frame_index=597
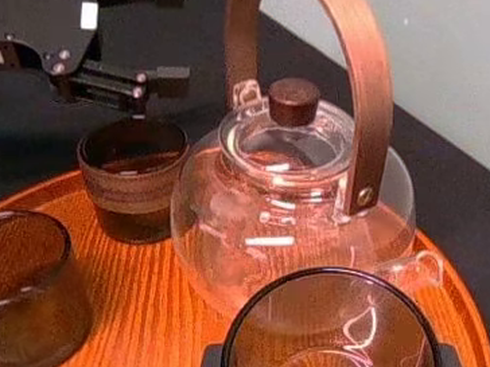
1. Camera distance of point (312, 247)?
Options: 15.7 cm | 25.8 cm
25.8 cm
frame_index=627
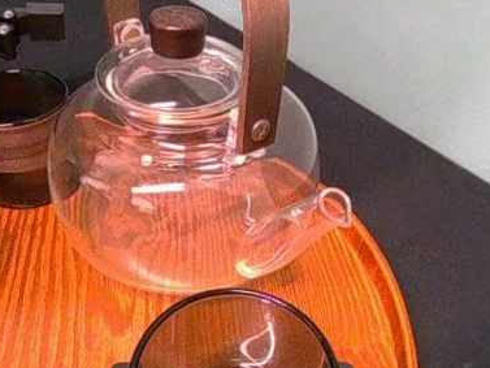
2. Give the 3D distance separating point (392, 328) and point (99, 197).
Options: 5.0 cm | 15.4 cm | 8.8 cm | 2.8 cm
15.4 cm
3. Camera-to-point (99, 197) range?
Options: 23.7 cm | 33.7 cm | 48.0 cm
23.7 cm
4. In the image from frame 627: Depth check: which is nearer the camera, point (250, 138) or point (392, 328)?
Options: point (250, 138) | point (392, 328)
point (250, 138)
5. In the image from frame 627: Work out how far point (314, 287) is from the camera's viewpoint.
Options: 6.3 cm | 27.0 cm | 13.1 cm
27.0 cm
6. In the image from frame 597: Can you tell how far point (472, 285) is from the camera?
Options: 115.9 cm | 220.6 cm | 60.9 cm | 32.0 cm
32.0 cm
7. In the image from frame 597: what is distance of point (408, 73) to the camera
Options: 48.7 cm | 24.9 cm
48.7 cm
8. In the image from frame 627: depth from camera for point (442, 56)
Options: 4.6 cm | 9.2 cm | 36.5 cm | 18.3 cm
36.5 cm
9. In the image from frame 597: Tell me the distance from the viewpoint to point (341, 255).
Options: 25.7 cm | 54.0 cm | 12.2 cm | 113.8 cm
25.7 cm
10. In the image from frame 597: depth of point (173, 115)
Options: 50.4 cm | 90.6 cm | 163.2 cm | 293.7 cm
50.4 cm
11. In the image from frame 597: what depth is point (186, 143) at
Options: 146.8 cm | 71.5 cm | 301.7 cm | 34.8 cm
34.8 cm
